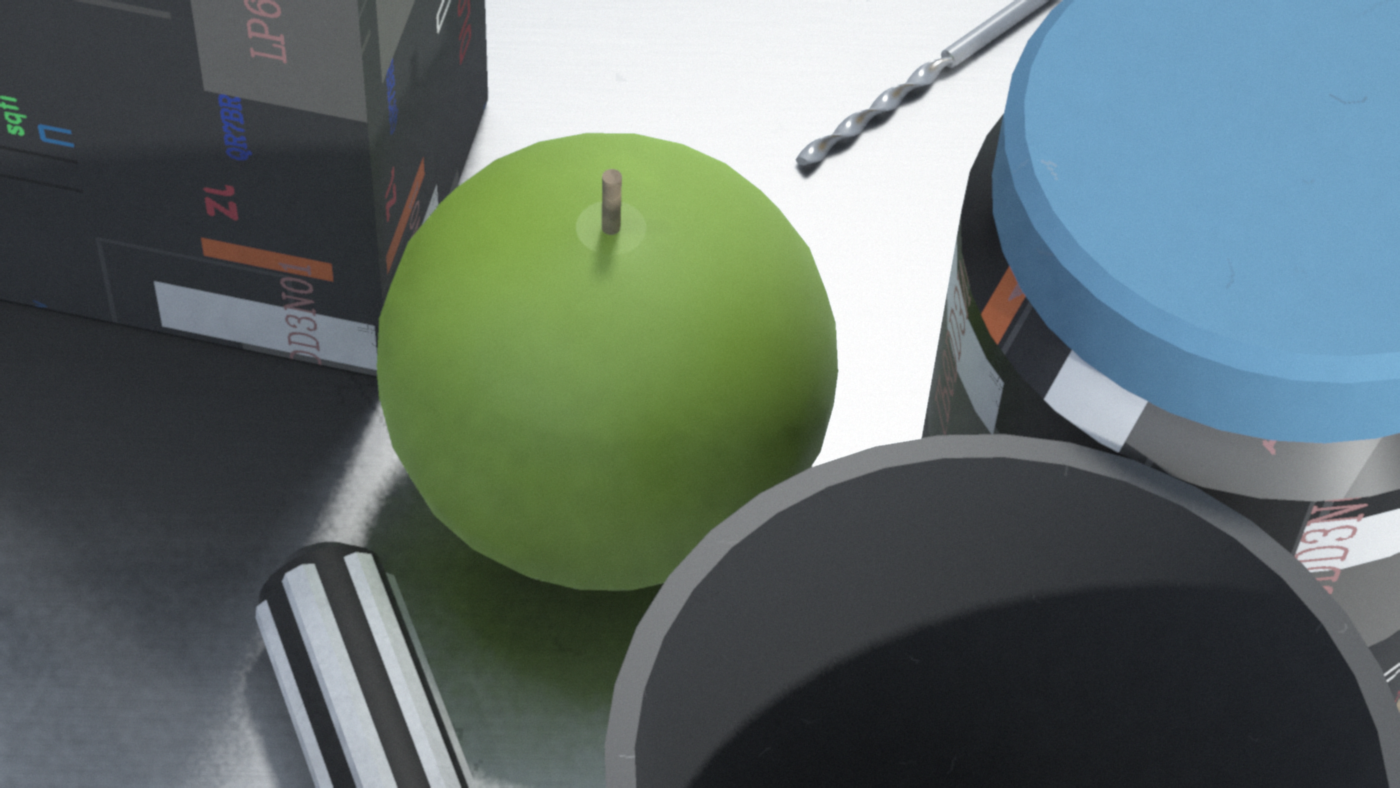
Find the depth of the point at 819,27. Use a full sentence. By my estimate, the point at 819,27 is 18.6 inches from the camera.
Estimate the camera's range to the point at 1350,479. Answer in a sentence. The camera's distance to the point at 1350,479 comes out to 12.3 inches.
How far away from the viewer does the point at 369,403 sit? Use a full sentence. The distance between the lens and the point at 369,403 is 16.7 inches.
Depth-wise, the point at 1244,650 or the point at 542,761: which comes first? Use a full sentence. Of the point at 1244,650 and the point at 542,761, the lower depth value goes to the point at 1244,650.
